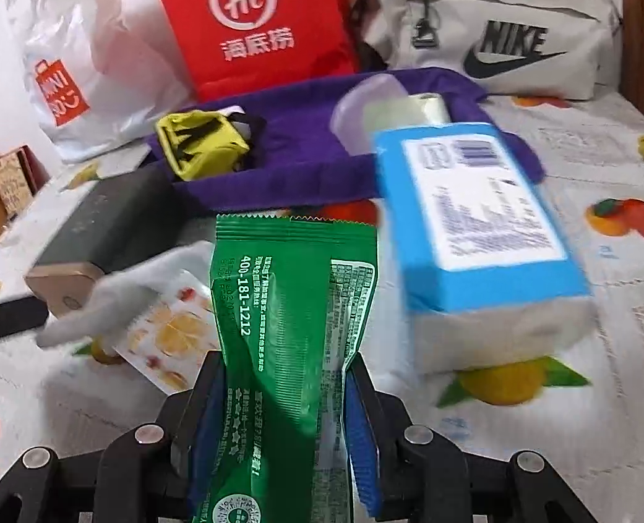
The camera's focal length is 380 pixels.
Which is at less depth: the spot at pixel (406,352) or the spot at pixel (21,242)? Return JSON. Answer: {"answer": "spot at pixel (406,352)"}
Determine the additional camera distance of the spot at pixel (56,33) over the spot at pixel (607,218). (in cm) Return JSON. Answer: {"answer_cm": 10.3}
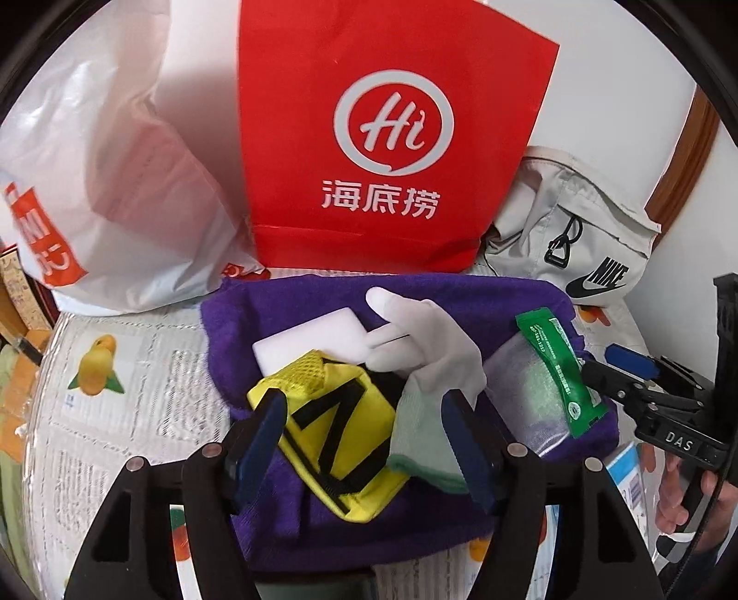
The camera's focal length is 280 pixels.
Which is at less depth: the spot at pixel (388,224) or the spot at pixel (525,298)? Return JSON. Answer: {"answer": "spot at pixel (388,224)"}
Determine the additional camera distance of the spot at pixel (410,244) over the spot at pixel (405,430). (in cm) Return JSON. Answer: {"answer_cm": 9.4}
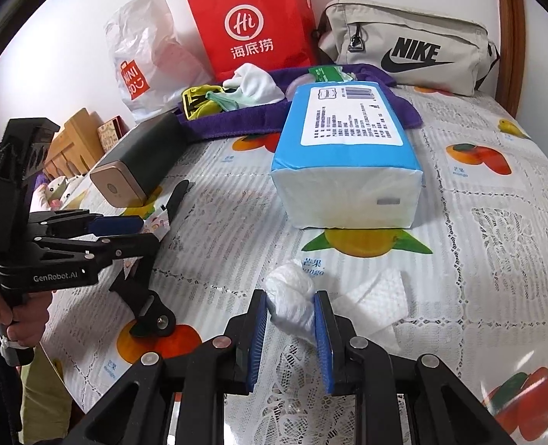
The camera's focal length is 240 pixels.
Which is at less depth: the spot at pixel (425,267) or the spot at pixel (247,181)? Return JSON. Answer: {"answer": "spot at pixel (425,267)"}
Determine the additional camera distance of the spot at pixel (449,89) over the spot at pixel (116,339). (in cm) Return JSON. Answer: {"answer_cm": 16.1}
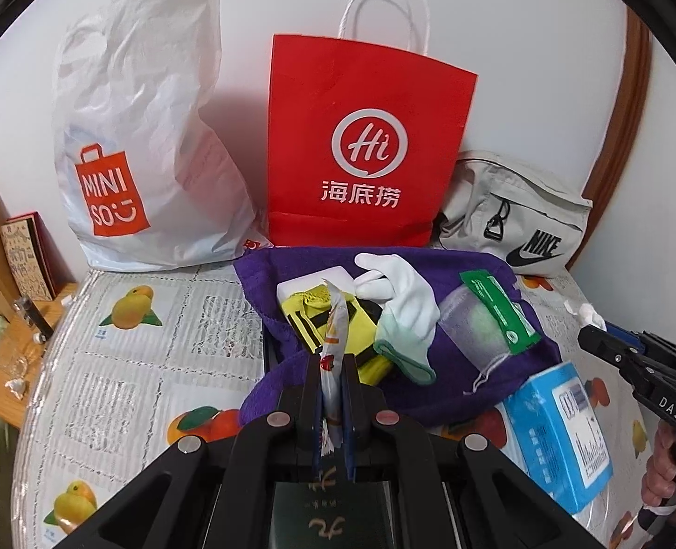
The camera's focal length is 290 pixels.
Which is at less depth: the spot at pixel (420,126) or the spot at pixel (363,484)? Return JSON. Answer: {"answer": "spot at pixel (363,484)"}
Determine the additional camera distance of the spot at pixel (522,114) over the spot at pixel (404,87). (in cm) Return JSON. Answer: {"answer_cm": 13.0}
